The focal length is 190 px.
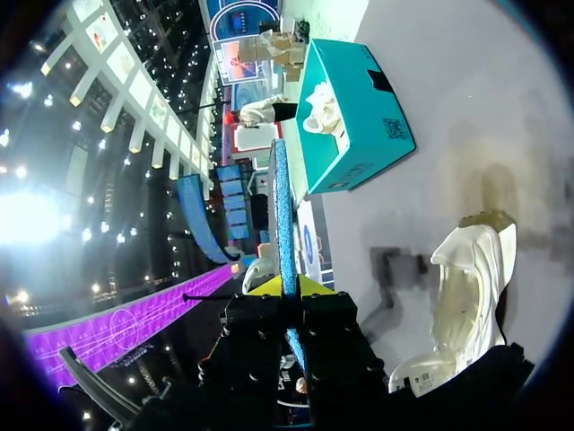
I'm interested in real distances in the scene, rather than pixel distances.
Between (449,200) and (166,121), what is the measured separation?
8.522 metres

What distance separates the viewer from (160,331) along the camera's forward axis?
4.554 metres

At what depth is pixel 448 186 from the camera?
0.713 ft

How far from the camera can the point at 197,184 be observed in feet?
23.193

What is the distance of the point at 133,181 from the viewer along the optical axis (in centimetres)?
471.1

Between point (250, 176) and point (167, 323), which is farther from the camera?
point (250, 176)

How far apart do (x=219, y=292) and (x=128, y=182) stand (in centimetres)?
598.4

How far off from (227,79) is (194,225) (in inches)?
251.99

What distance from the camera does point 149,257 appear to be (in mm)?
5233

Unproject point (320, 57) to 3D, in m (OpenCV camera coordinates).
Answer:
(0.058, -0.292, 0.288)

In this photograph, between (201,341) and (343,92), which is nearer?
(343,92)

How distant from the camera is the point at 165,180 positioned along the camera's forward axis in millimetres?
6378

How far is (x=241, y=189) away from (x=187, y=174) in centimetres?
260.3

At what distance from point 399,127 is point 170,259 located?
323.23 inches

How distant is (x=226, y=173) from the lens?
7.796 m

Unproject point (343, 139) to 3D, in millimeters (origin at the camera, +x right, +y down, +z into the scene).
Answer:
(173, -224, 594)

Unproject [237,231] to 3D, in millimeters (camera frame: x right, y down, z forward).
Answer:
(-2269, 1029, 7731)

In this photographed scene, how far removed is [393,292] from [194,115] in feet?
31.135

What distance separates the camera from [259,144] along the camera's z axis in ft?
24.887

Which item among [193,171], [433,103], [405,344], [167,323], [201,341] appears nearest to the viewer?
[433,103]

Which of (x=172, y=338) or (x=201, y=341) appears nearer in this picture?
(x=172, y=338)

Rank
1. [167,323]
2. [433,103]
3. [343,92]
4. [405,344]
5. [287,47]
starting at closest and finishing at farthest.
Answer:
[433,103] < [343,92] < [405,344] < [287,47] < [167,323]

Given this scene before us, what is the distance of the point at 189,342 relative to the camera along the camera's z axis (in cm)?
546.4
